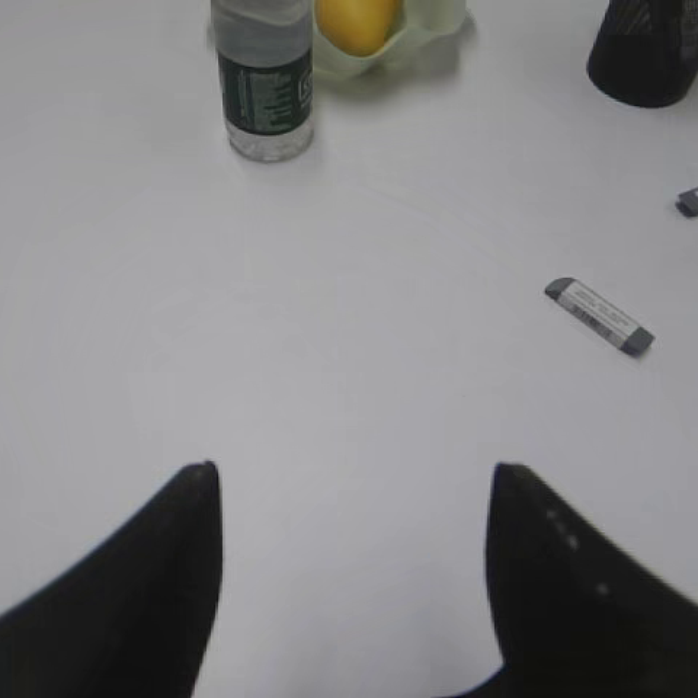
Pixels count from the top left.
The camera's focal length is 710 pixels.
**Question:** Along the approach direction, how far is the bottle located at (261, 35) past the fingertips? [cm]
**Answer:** 33.4

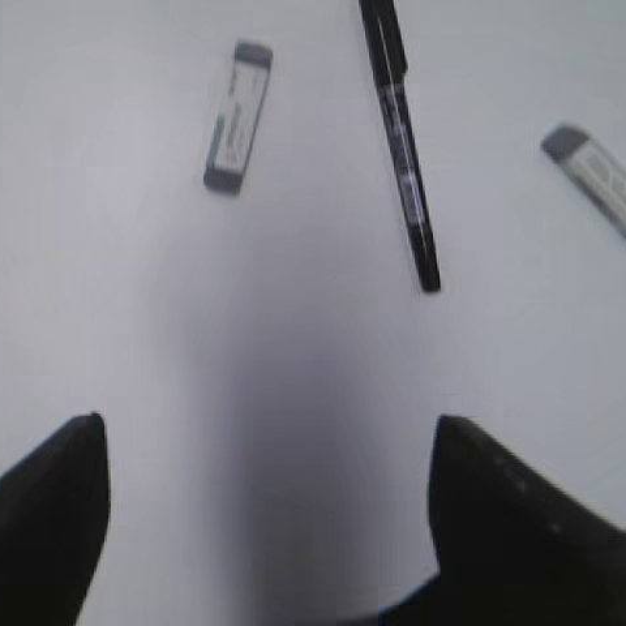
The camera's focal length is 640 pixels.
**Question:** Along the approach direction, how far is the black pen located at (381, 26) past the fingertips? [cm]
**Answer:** 18.1

